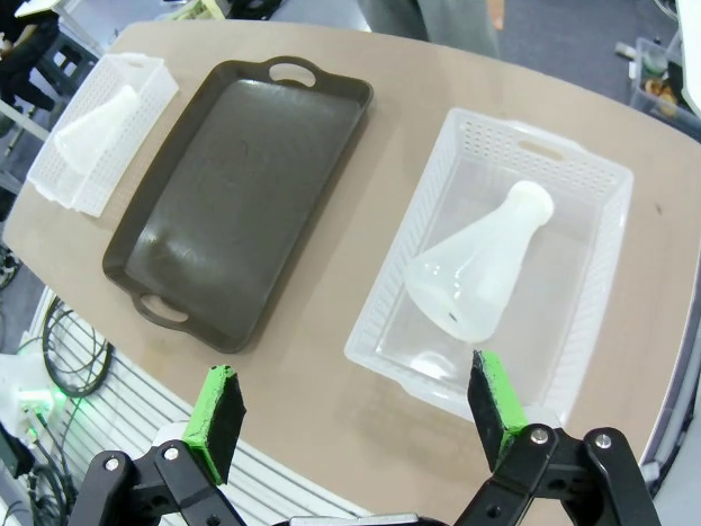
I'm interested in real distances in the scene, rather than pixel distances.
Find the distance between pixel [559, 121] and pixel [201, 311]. ~524mm
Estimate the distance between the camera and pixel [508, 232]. ~378mm
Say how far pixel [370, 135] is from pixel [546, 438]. ~477mm
